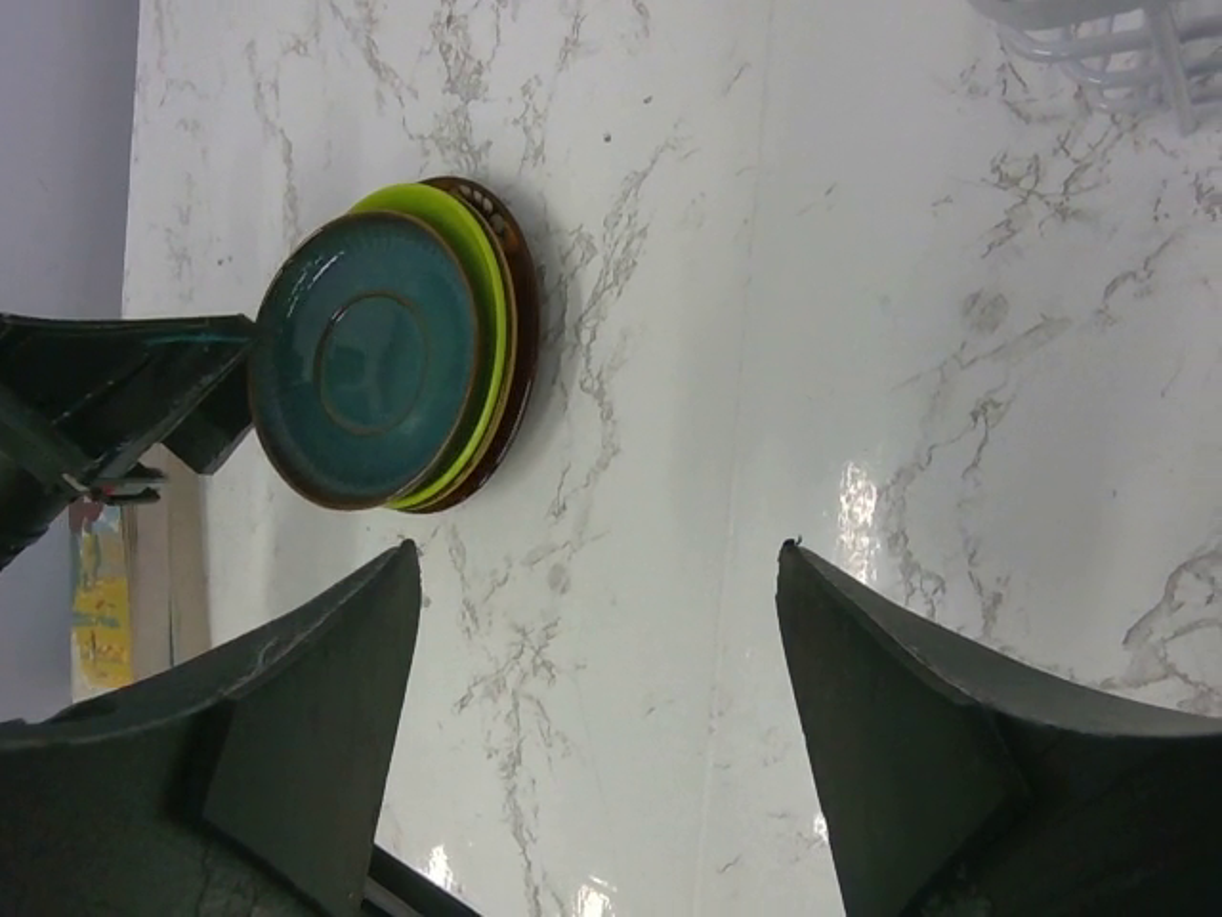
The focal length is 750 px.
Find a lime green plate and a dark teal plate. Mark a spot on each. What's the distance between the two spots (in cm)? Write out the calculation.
Lime green plate: at (422, 201), depth ≈ 34.0 cm
Dark teal plate: at (363, 363), depth ≈ 35.7 cm
Gap across the image ≈ 7.9 cm
Depth gap = 35.7 − 34.0 = 1.7 cm
Straight-line distance = √(gap across the image² + depth gap²) = √(7.9² + 1.7²) = 8.1 cm
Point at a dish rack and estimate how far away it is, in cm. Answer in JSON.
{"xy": [1138, 56], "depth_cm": 20.2}
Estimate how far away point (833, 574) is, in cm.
12.5
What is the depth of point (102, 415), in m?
0.290
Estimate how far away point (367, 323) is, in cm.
35.6
